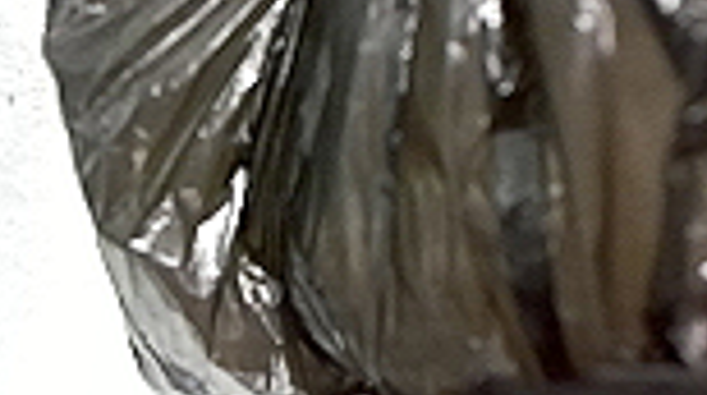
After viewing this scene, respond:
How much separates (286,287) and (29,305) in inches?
27.11

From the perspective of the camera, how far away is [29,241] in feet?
2.022

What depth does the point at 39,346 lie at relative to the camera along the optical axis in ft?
2.085

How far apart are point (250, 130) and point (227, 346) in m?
0.073

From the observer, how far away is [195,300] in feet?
0.448

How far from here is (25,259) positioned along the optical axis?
622 mm

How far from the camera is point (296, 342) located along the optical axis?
0.138 meters

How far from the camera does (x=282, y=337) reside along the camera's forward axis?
0.454 ft

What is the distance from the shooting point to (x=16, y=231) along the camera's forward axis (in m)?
0.611

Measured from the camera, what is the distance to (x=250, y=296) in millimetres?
140

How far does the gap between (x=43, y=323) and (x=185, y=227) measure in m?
0.674

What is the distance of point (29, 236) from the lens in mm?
616

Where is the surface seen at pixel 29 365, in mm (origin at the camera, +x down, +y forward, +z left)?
(253, 632, 488)

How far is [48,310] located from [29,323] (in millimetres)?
29

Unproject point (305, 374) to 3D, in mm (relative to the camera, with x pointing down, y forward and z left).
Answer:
(58, 139, 16)

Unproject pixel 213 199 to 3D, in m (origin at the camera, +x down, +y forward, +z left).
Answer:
(0.001, 0.141, 0.047)
